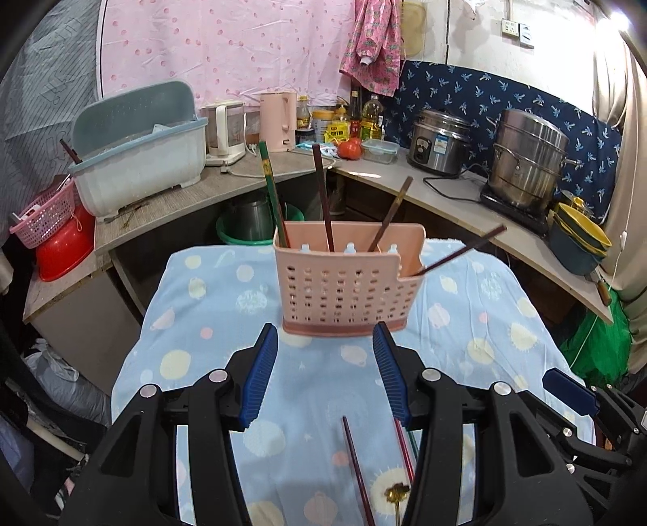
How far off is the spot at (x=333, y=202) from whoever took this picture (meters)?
1.060 m.
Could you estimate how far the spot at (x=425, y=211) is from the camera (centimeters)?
About 76.1 cm from the camera.
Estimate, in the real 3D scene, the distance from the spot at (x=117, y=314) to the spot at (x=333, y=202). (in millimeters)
About 927 mm.
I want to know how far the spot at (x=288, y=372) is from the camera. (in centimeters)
29.4 cm.
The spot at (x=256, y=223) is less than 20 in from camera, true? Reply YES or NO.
NO
